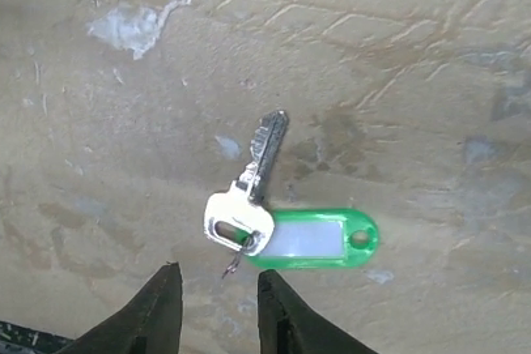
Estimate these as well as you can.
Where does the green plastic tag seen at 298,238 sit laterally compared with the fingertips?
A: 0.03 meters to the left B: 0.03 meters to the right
B
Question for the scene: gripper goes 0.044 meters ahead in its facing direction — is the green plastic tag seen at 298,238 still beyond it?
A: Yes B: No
B
